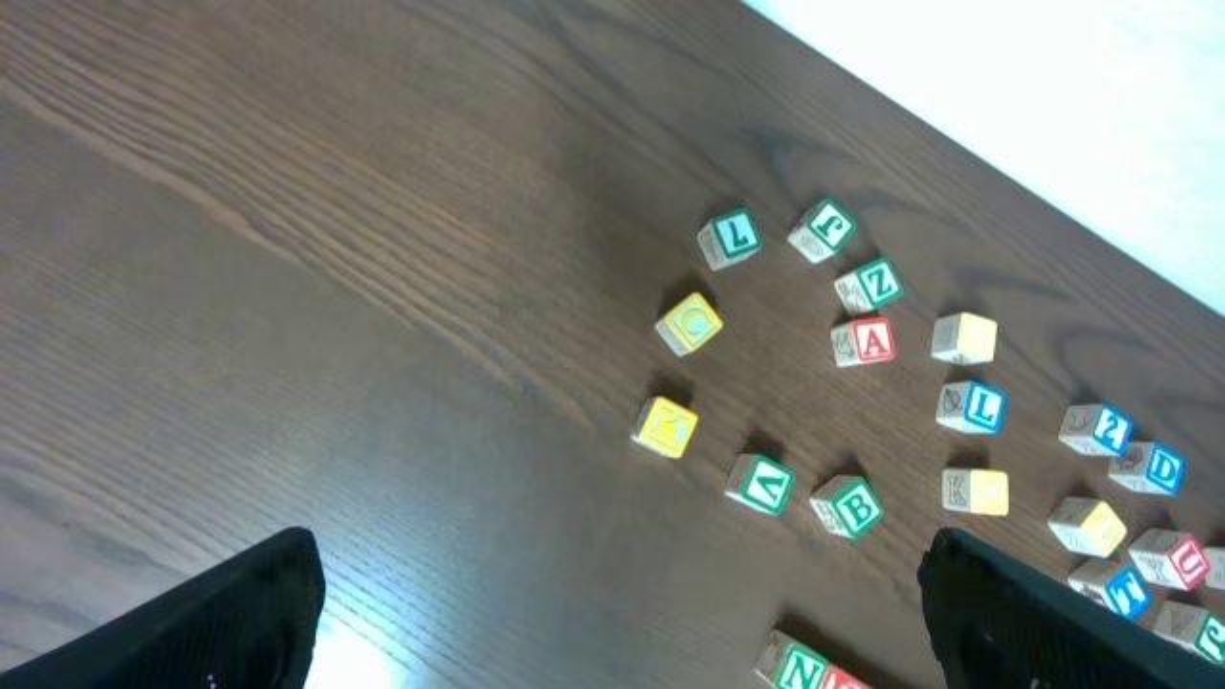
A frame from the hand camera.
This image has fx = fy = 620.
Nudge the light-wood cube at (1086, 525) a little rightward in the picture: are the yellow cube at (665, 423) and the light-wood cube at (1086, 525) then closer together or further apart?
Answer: Further apart.
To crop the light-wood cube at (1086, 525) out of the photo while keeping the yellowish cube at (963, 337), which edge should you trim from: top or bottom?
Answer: Bottom.
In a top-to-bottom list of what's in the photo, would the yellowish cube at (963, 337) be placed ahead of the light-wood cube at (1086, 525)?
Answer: Yes.
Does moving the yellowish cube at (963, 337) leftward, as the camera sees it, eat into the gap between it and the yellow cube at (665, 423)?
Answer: Yes.
